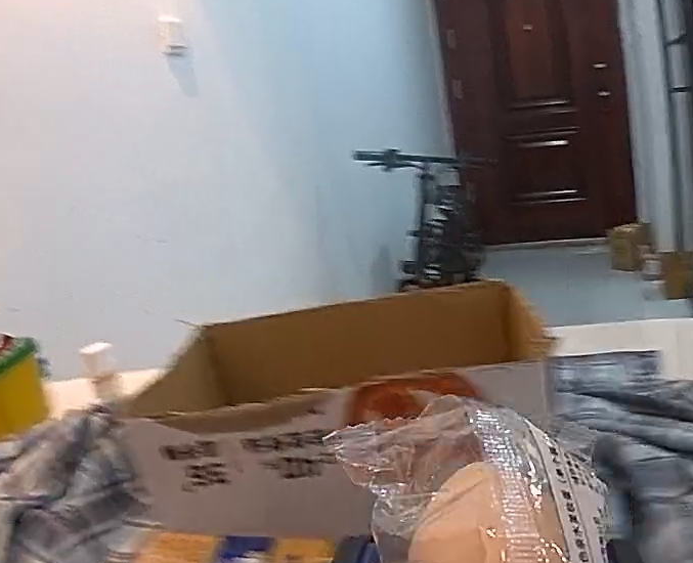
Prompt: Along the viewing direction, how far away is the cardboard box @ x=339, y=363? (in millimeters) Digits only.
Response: 402

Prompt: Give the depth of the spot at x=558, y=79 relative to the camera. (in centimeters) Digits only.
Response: 376.4

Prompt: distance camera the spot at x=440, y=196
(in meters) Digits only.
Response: 2.375

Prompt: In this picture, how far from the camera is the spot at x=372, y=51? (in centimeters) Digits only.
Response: 274.8

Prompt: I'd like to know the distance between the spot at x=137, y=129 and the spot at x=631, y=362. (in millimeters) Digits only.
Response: 1157

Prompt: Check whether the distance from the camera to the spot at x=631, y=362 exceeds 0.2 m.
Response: yep

